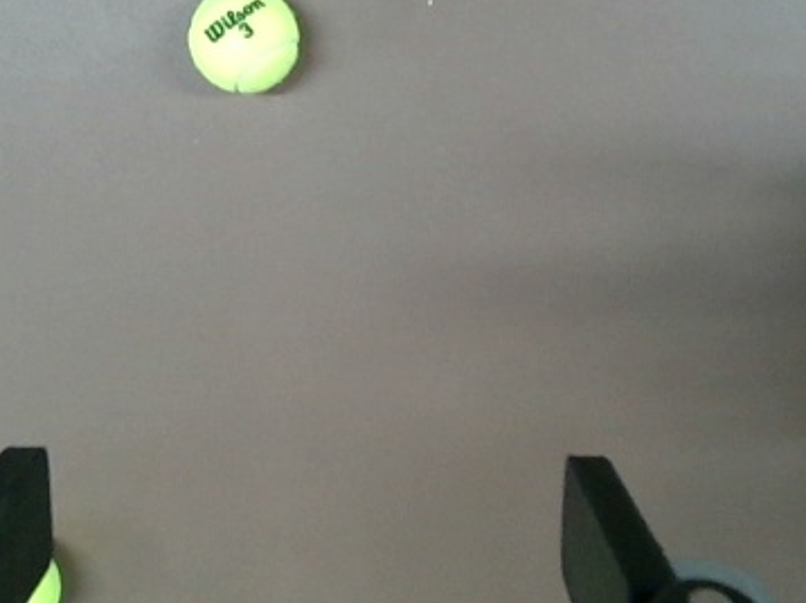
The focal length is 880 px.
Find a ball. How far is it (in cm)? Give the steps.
Location: (244, 39)
Edge pixels: (187, 39), (298, 39)
Span in pixels = 298 - 187 = 111 px
Real span ≈ 6.8 cm
Distance = focal length × real span / span in pixels = 880 × 6.8 / 111 = 53.9 cm
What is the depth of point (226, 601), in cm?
63.8
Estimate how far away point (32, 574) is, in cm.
14.2
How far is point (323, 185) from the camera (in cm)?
59.7
